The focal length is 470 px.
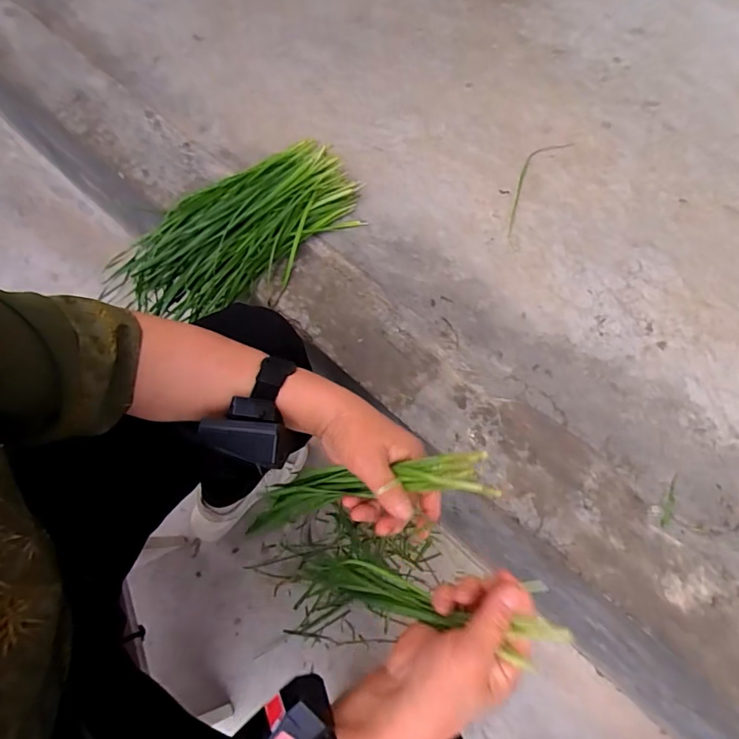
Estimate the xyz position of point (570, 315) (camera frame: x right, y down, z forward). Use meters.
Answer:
(0.250, -0.067, 0.581)

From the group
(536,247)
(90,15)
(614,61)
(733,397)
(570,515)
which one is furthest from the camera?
(90,15)

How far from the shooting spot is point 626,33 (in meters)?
0.818

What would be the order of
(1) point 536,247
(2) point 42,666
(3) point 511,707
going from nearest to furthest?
(2) point 42,666, (1) point 536,247, (3) point 511,707

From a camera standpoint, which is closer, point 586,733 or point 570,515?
point 570,515

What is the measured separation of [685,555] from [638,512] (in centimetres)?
5.5

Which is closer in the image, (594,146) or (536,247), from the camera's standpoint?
(536,247)

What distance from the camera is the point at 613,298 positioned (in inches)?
23.43

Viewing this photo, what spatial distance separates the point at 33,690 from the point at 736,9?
52.19 inches

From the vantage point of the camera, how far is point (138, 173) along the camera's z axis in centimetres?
69.8

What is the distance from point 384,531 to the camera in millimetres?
352

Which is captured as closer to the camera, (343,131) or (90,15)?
(343,131)

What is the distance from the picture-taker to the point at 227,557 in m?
0.787

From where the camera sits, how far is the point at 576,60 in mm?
796

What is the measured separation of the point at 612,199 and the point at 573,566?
0.500 meters

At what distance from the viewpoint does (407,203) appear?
26.22 inches

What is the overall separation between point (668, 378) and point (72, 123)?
0.944 meters

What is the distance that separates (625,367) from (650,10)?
2.408 feet

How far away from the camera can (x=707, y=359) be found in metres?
0.555

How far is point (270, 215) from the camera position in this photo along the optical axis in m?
0.611

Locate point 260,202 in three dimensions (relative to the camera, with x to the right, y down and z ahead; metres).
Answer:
(-0.141, -0.216, 0.604)

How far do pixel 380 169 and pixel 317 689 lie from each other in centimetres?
64.4

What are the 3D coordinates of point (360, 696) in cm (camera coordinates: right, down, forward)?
(-0.6, 20.9, 29.9)
